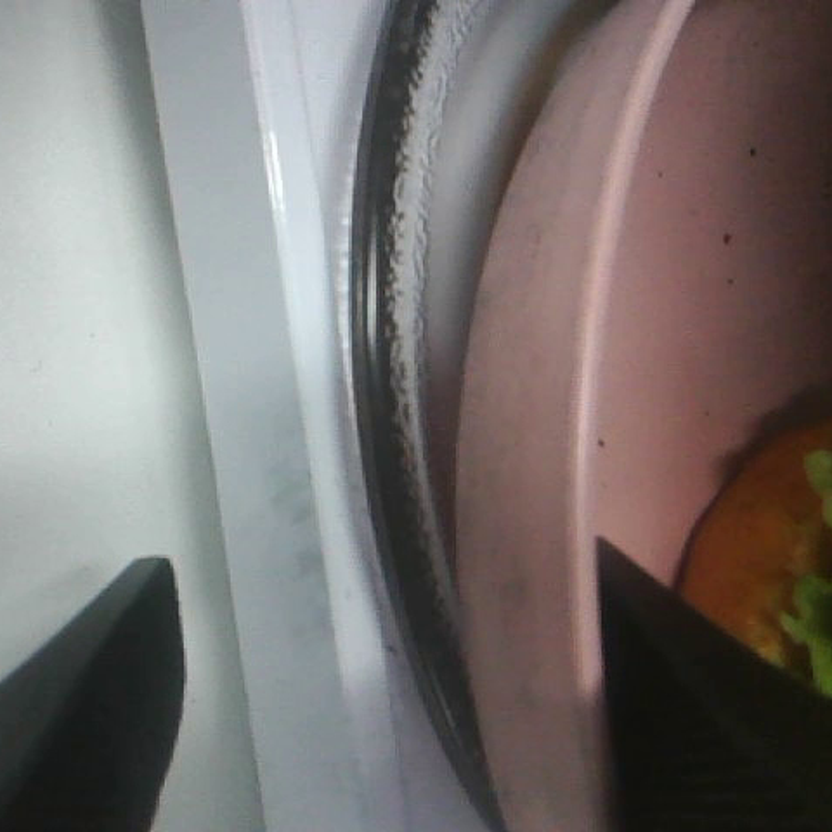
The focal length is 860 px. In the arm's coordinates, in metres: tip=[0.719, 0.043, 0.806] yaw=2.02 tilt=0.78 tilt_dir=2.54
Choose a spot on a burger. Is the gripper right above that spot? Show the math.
Burger: pixel (817, 555)
Going straight down, the gripper lands at: (188, 604)
Offset right in the picture ≈ 0.072 m
Offset up in the picture ≈ 0.012 m
Picture right, in the arm's axes = (cos(yaw), sin(yaw)) = (cos(2.02), sin(2.02)) = (-0.434, 0.901)
Picture up, in the arm's axes = (-sin(yaw), cos(yaw)) = (-0.901, -0.434)
Move = offset right × picture right + offset up × picture up = 0.072 × (-0.434, 0.901) + 0.012 × (-0.901, -0.434) = (-0.042, 0.060) m
New position = tip + move = (0.719, 0.043) + (-0.042, 0.060) = (0.677, 0.103) m
Distance to move = √((-0.042)² + 0.060²) = 0.073 m
Lined up (within 0.02 m)? 0.073 ≥ 0.02, so no
